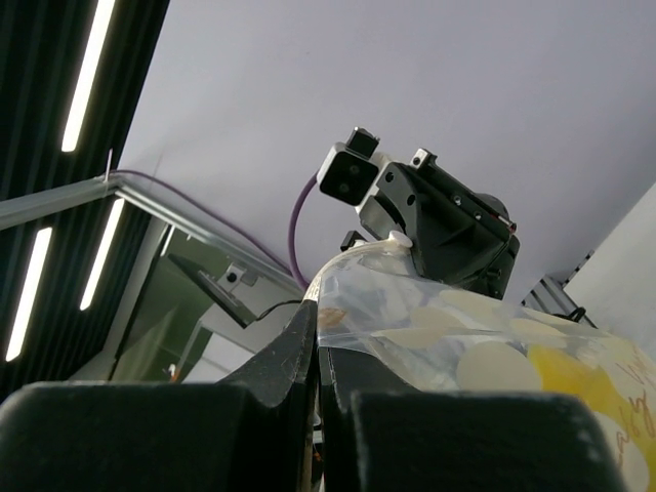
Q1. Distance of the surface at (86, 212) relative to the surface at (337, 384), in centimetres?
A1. 284.6 cm

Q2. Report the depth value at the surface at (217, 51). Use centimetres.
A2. 76.0 cm

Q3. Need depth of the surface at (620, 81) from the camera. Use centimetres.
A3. 69.4 cm

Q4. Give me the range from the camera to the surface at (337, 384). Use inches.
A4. 2.9 in

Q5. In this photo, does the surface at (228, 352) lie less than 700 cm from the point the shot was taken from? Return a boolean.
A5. true

